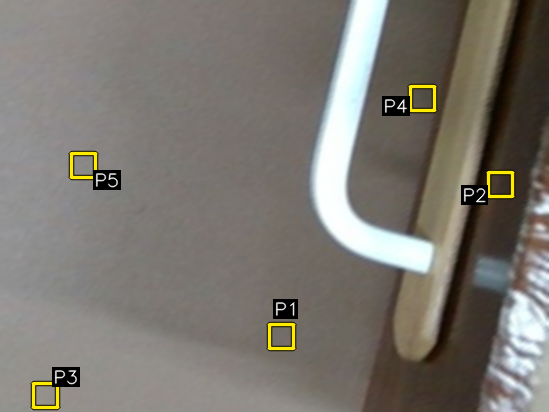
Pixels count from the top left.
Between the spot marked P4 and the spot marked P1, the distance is 4.8 in.
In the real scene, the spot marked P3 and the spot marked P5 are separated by 4.0 in, point to point.
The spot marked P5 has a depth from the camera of 12.4 in.
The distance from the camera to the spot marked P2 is 6.0 in.
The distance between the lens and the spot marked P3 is 12.7 in.
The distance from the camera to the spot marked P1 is 13.1 in.
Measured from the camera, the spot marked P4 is 13.0 in away.
